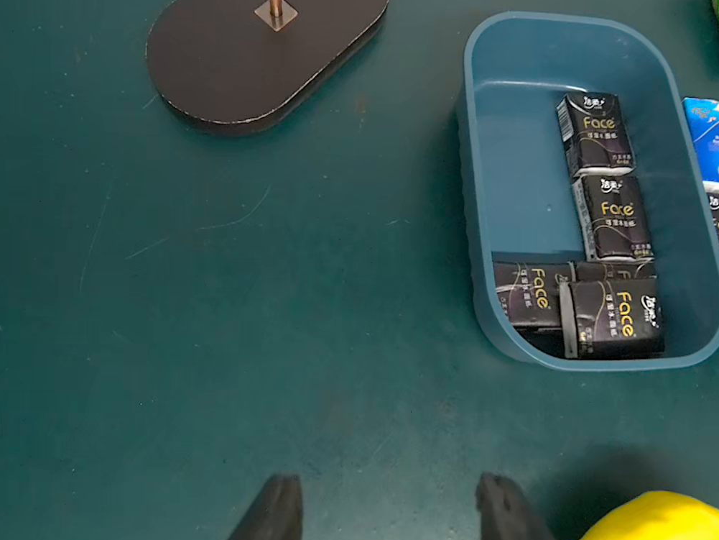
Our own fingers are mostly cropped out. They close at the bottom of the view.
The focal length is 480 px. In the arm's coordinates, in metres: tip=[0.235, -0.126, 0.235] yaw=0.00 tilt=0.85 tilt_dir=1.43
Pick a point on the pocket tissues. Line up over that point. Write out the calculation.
Pocket tissues: at (598, 136)
Going straight down, the gripper lands at: (338, 459)
Offset right in the picture ≈ 0.194 m
Offset up in the picture ≈ 0.215 m
Picture right, in the arm's axes = (cos(yaw), sin(yaw)) = (cos(0.00), sin(0.00)) = (1.000, 0.000)
Picture up, in the arm's axes = (-sin(yaw), cos(yaw)) = (0.000, 1.000)
Move = offset right * picture right + offset up * picture up = 0.194 * (1.000, 0.000) + 0.215 * (0.000, 1.000) = (0.194, 0.215) m
Target = tip + move = (0.235, -0.126) + (0.194, 0.215) = (0.429, 0.089) m
Length of the move = sqrt(0.194^2 + 0.215^2) = 0.290 m
Lined up already (within 0.02 m)? 0.290 >= 0.02, so no
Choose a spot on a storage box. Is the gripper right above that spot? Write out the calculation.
Storage box: at (516, 151)
Going straight down, the gripper lands at: (338, 459)
Offset right in the picture ≈ 0.134 m
Offset up in the picture ≈ 0.210 m
Picture right, in the arm's axes = (cos(yaw), sin(yaw)) = (cos(0.00), sin(0.00)) = (1.000, 0.000)
Picture up, in the arm's axes = (-sin(yaw), cos(yaw)) = (0.000, 1.000)
Move = offset right * picture right + offset up * picture up = 0.134 * (1.000, 0.000) + 0.210 * (0.000, 1.000) = (0.134, 0.210) m
Target = tip + move = (0.235, -0.126) + (0.134, 0.210) = (0.369, 0.084) m
Length of the move = sqrt(0.134^2 + 0.210^2) = 0.249 m
Lined up (within 0.02 m)? 0.249 >= 0.02, so no
